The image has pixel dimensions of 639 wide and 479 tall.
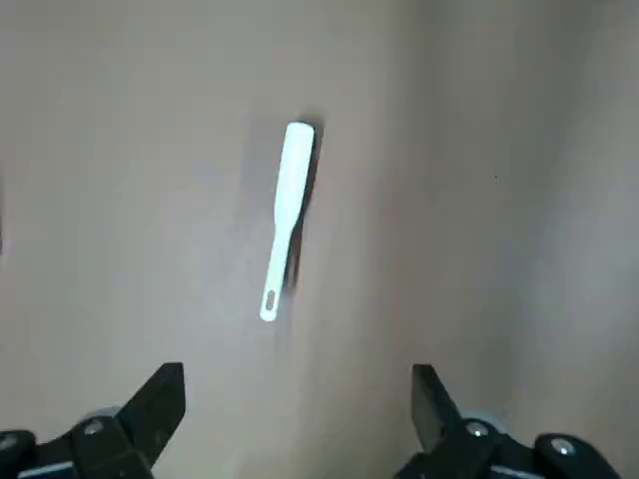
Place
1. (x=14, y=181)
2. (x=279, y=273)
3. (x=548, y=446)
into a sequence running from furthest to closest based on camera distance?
(x=14, y=181)
(x=279, y=273)
(x=548, y=446)

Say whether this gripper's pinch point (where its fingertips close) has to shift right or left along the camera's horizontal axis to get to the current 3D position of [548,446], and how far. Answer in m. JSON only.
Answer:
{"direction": "right", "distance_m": 0.063}

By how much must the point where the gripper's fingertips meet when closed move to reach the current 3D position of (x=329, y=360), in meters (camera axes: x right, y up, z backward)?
(0.022, -0.135, -0.466)

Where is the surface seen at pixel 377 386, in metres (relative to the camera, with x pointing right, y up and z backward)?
(0.092, -0.230, -0.628)

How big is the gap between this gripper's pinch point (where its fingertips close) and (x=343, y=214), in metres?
0.45

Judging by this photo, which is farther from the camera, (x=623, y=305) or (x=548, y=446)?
(x=623, y=305)

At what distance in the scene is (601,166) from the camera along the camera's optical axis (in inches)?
22.73

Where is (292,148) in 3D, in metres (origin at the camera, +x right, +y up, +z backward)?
(-0.039, 0.129, -0.516)

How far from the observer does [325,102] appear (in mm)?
563

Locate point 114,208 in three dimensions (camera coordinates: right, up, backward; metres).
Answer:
(-0.315, 0.056, -0.586)

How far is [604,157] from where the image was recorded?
0.58 meters

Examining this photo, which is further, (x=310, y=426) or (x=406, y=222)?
(x=310, y=426)

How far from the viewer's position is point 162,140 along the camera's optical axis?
0.57 metres

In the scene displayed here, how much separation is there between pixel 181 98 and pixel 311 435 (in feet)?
1.87

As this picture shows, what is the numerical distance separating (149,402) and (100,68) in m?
0.60

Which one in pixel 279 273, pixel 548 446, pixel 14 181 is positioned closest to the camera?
pixel 548 446

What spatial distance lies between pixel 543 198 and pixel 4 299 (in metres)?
0.85

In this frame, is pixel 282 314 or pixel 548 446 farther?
pixel 282 314

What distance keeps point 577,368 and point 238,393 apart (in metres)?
0.56

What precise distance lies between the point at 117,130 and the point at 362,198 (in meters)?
0.38

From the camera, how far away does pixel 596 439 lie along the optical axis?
0.65 m

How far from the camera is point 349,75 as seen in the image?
55.8 cm

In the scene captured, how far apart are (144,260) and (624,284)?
752 mm

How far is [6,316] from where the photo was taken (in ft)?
2.00

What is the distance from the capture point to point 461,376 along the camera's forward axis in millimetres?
626

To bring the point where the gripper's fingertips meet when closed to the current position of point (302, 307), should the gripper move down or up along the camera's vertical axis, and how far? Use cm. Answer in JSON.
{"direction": "down", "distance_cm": 4.8}

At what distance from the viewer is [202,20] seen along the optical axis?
1.794 feet
